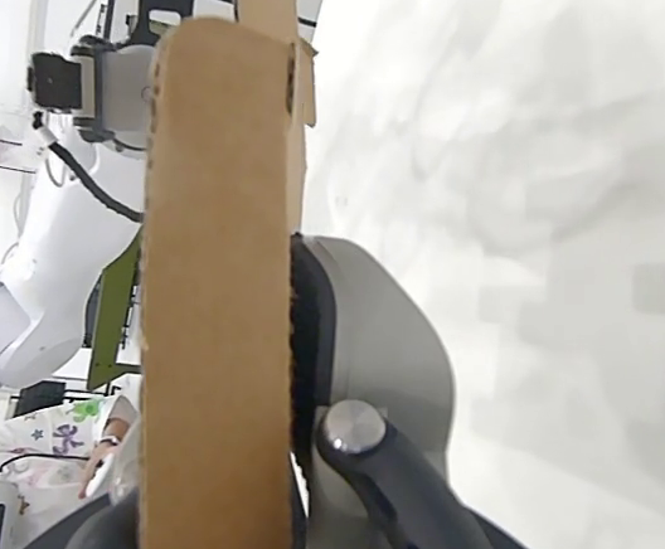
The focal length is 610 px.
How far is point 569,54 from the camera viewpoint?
280mm

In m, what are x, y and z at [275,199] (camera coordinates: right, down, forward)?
(-0.008, -0.011, 0.084)

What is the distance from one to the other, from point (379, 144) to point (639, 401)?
0.297 m

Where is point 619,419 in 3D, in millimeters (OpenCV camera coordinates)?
(110, 56, 234)

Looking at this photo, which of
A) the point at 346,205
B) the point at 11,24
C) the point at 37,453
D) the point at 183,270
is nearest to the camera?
the point at 183,270

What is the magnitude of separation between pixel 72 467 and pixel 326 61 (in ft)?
2.521

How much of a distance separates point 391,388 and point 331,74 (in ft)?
1.747

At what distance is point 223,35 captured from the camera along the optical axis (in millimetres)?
84

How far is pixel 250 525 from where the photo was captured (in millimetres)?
78

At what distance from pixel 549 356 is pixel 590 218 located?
0.211 ft

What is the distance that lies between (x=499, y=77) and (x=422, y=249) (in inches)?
4.59

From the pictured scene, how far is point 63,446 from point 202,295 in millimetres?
1055

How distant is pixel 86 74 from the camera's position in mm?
274

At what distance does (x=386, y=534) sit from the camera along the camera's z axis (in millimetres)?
78

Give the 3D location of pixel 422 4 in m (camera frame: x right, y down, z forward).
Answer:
(0.061, -0.191, 0.420)

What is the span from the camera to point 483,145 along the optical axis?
13.40 inches

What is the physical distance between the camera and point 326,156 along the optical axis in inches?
22.61

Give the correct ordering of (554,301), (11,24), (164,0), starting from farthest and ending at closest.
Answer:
(11,24)
(164,0)
(554,301)

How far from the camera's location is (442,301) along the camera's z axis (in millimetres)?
366

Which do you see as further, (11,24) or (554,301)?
(11,24)

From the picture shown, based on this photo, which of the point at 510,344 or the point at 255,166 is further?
the point at 510,344

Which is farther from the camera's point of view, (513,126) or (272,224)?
(513,126)

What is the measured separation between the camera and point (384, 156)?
0.460 metres
